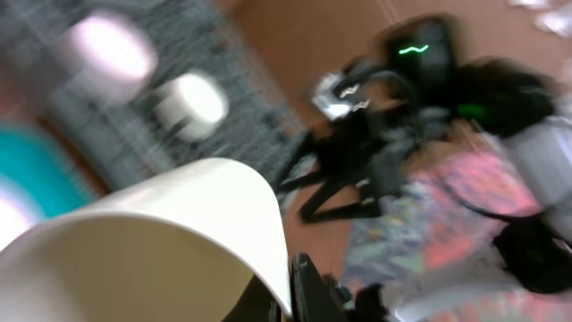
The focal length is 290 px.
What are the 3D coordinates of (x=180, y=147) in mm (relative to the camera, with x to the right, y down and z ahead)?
(-180, -25, 489)

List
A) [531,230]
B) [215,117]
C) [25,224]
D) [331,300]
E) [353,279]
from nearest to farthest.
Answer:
[331,300] → [25,224] → [531,230] → [215,117] → [353,279]

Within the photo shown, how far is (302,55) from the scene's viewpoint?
976 millimetres

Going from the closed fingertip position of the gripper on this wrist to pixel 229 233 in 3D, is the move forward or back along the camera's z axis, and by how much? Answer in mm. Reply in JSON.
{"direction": "back", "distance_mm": 25}

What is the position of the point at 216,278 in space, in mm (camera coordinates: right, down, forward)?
(-31, 51, 127)

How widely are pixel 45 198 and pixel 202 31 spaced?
0.54 meters

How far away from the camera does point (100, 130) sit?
0.35 meters

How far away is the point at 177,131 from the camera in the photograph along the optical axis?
47.9 cm

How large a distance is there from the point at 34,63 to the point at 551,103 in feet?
1.80

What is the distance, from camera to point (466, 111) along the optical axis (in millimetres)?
287

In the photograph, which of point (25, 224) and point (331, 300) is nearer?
point (331, 300)

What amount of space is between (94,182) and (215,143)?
0.23 m

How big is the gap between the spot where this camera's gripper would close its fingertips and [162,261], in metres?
0.06

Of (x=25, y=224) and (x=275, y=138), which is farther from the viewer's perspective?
(x=275, y=138)

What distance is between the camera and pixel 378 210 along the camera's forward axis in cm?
26.7

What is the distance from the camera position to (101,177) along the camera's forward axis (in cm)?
38.0

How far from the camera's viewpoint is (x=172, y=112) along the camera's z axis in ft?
1.53

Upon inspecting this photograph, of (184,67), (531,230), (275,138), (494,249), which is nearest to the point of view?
(531,230)

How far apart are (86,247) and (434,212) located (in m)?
1.09

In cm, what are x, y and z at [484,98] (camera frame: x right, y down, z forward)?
(18.9, -6.0, 27.4)

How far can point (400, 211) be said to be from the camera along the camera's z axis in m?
1.05

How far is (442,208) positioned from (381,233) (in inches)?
9.17

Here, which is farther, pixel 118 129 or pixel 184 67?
pixel 184 67

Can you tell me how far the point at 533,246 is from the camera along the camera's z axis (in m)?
0.36

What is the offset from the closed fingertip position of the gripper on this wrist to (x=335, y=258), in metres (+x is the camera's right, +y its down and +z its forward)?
(0.136, 0.233, 0.708)

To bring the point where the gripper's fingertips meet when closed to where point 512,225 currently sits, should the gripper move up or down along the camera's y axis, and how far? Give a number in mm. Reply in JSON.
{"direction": "down", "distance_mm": 53}

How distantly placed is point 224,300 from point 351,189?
170 millimetres
